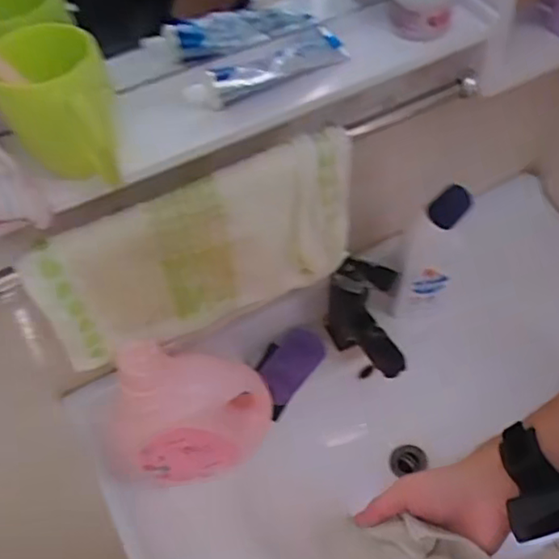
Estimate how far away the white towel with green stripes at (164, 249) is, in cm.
64.7
